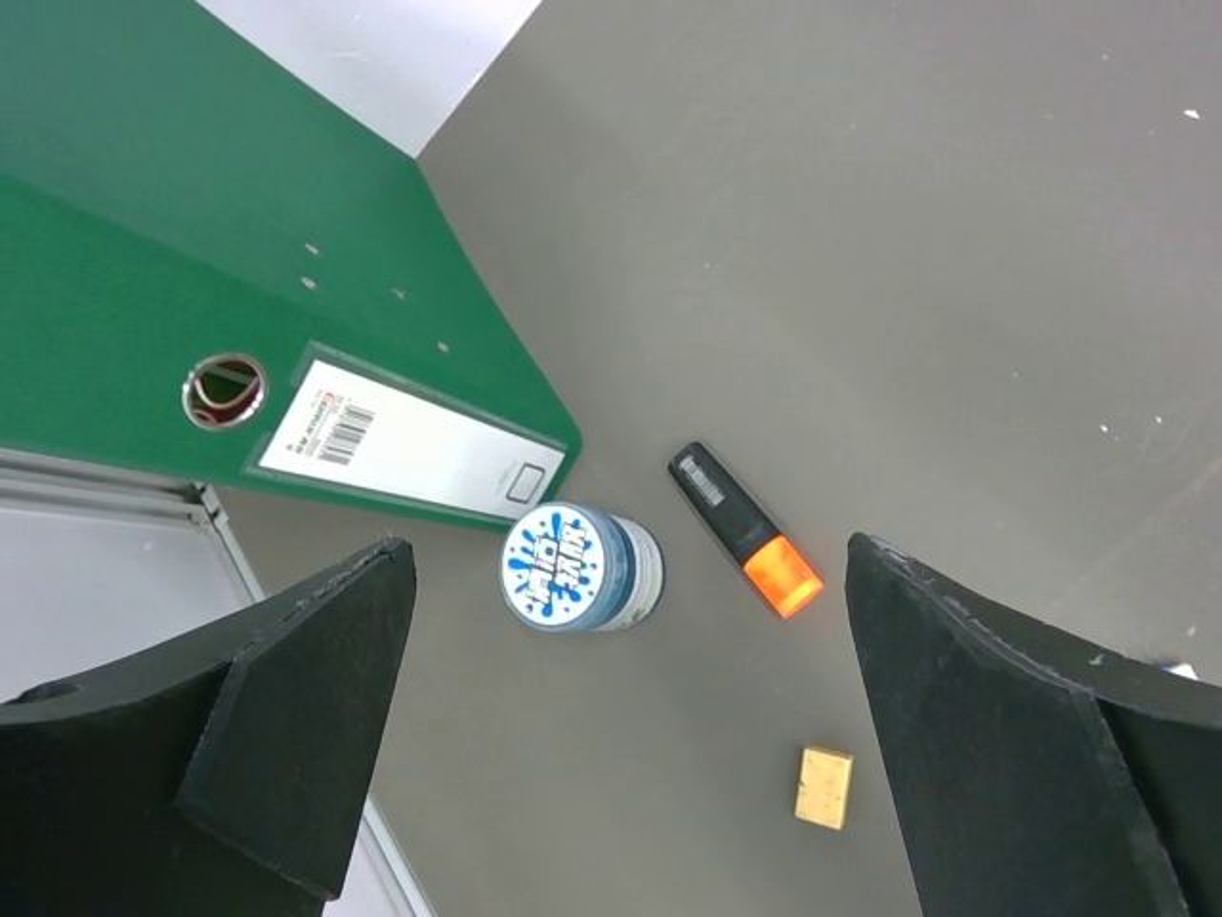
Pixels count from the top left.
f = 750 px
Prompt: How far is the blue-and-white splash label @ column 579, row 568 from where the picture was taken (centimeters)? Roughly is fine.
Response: 36

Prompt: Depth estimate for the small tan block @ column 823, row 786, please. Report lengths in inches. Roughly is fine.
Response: 14

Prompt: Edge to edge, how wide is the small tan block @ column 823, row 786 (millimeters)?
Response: 24

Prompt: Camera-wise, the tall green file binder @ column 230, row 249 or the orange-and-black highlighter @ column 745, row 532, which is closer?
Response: tall green file binder

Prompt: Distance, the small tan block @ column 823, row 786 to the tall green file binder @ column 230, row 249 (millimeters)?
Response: 338

